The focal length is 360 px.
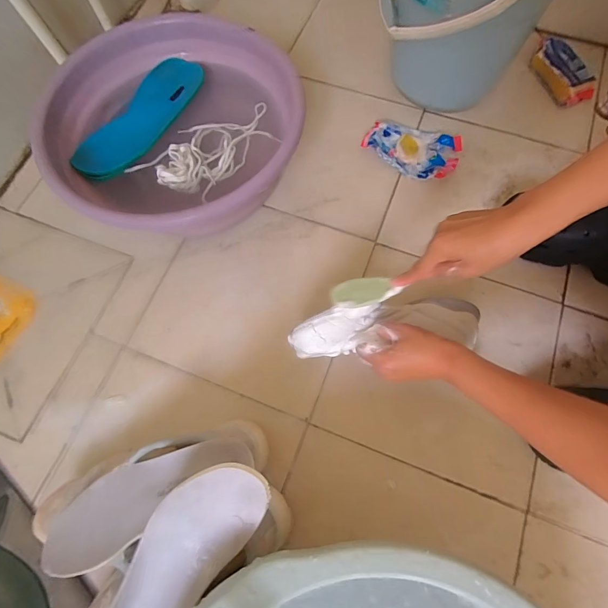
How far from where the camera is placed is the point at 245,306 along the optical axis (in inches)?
22.17

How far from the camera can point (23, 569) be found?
45.9 cm

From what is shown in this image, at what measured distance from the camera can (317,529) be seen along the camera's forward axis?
43.9 cm

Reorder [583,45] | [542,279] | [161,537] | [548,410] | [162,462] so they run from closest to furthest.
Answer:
[548,410] < [161,537] < [162,462] < [542,279] < [583,45]

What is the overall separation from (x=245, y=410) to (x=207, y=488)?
18.4 cm

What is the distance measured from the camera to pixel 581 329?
0.518 meters

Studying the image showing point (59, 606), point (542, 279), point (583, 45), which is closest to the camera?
point (59, 606)

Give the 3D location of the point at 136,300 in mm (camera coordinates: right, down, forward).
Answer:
(-268, -6, 586)

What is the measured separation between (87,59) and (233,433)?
60.5cm

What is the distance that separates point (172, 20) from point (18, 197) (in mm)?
404

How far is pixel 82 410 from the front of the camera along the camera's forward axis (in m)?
0.523

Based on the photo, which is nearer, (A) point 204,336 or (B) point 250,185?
(B) point 250,185

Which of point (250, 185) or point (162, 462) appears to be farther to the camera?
point (250, 185)

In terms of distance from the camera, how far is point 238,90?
2.014ft

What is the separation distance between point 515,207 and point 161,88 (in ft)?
1.859

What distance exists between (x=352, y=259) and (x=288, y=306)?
130mm

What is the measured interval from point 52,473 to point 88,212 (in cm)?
34.7

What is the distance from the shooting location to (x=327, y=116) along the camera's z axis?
0.675m

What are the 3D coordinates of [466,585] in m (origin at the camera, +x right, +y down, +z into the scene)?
(0.132, 0.229, 0.288)

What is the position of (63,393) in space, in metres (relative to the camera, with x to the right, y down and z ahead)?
(-0.348, 0.129, 0.537)

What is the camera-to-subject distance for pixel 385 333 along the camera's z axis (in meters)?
0.430

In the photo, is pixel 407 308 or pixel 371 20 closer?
pixel 407 308

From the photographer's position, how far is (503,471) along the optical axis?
46.1 centimetres
